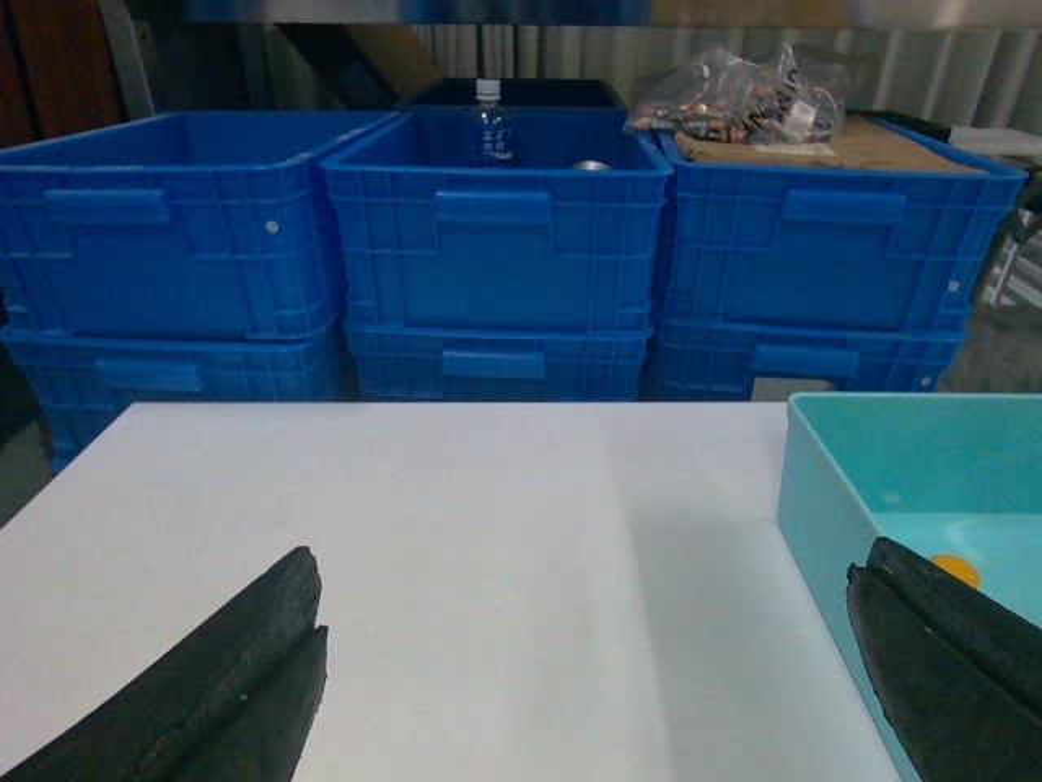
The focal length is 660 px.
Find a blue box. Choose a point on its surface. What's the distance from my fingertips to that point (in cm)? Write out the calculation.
Where the fingertips would meet: pixel (595, 557), depth ≈ 10.0 cm
Blue box: pixel (538, 245), depth ≈ 60.9 cm
Ahead = object depth - fingertip depth = 60.9 - 10.0 = 50.9 cm
Right of the fingertips ≈ -0.9 cm
Down from the fingertips ≈ -17.3 cm
Straight-line distance = sqrt(ahead^2 + right^2 + down^2) = sqrt(50.9^2 + (-0.9)^2 + (-17.3)^2) = 53.8 cm
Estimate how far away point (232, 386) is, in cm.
63.5
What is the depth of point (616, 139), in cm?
92.5
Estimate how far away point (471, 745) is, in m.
0.337
